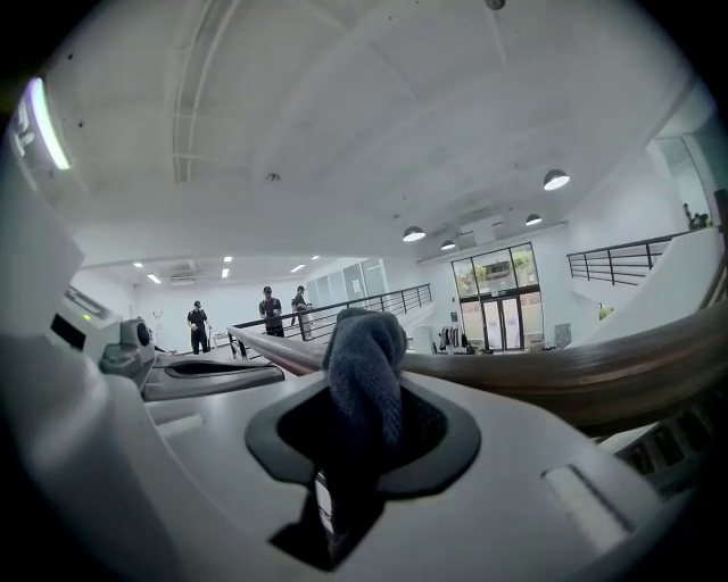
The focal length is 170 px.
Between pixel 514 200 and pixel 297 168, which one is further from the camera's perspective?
pixel 514 200

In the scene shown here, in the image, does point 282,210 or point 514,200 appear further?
point 514,200

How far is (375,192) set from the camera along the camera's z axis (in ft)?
12.28

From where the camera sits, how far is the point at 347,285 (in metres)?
6.77

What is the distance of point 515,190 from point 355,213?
478.6 cm

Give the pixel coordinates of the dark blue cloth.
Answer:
(366, 364)

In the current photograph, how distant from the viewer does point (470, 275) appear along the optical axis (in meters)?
6.77

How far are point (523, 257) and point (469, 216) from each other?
2.88 meters

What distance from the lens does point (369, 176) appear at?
10.558ft

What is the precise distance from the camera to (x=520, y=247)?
209.48 inches

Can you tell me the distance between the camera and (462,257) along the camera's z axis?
22.491 ft

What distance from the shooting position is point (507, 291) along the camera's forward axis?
578.3 cm

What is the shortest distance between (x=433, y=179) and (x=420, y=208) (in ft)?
3.92

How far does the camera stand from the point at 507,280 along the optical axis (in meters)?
5.76

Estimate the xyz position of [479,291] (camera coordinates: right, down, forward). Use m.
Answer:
(4.787, 0.318, 6.552)

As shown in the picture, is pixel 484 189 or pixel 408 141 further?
pixel 484 189

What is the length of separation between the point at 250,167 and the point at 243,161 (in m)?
0.16

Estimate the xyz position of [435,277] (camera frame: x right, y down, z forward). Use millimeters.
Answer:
(3116, -292, 7585)
